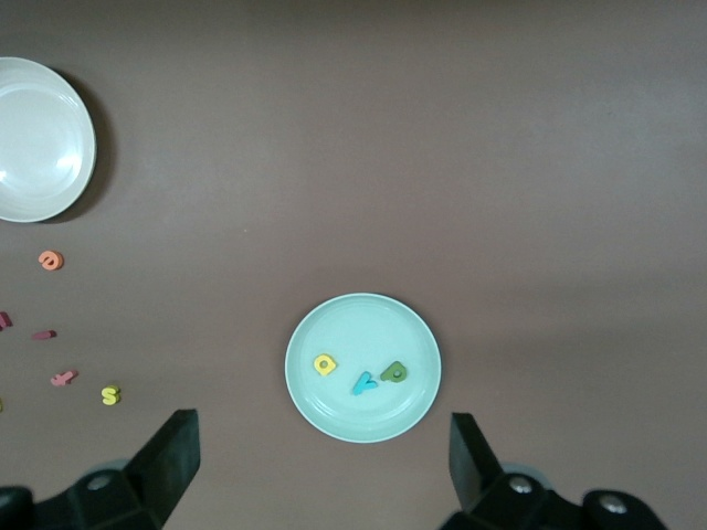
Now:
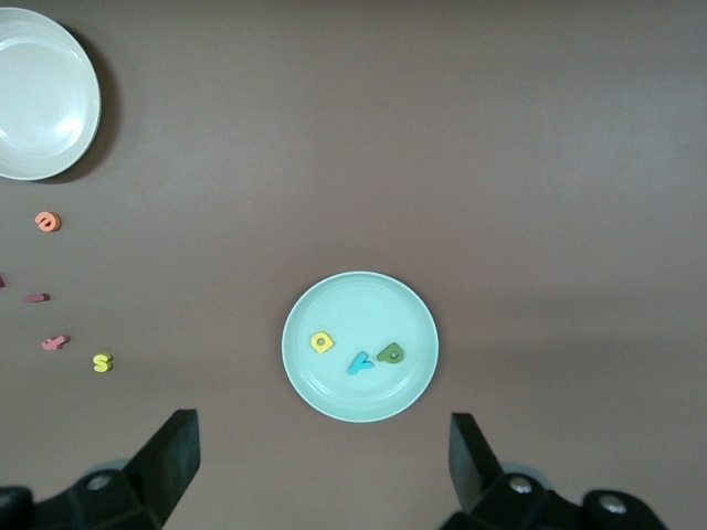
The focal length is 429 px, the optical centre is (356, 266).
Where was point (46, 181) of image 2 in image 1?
[47, 222]
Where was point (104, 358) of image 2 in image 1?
[112, 391]
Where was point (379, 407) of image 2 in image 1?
[385, 427]
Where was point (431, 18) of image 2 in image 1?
[414, 39]
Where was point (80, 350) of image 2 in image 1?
[88, 384]
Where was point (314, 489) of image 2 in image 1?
[326, 511]
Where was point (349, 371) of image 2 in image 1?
[353, 392]
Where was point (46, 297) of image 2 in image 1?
[53, 334]
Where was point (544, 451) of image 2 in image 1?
[554, 462]
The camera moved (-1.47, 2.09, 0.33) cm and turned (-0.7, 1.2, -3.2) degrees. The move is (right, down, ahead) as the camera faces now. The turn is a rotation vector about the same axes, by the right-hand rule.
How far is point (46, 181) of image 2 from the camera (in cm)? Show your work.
Same point in image 1: (47, 222)
Lens distortion: small
Corrected for the turn = (47, 222) rotated by (0.7, -1.2, 3.2) degrees = (36, 198)
Shift in y = 198 − 181 = 17 px
Pixels from centre = 198 − 266 = -68 px
Depth = (focal length × move down − pixels from centre × move ahead) ÷ shift = (429 × 2.09 − (-68) × 0.33) ÷ 17 = (896.61 − (-22.44)) ÷ 17 = 919.05 ÷ 17 = 54.1 cm
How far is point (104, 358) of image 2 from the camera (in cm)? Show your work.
Same point in image 1: (112, 391)
Lens distortion: small
Corrected for the turn = (112, 391) rotated by (0.7, -1.2, 3.2) degrees = (94, 373)
Shift in y = 373 − 358 = 15 px
Pixels from centre = 373 − 266 = 107 px
Depth = (focal length × move down − pixels from centre × move ahead) ÷ shift = (429 × 2.09 − 107 × 0.33) ÷ 15 = (896.61 − 35.31) ÷ 15 = 861.3 ÷ 15 = 57.4 cm
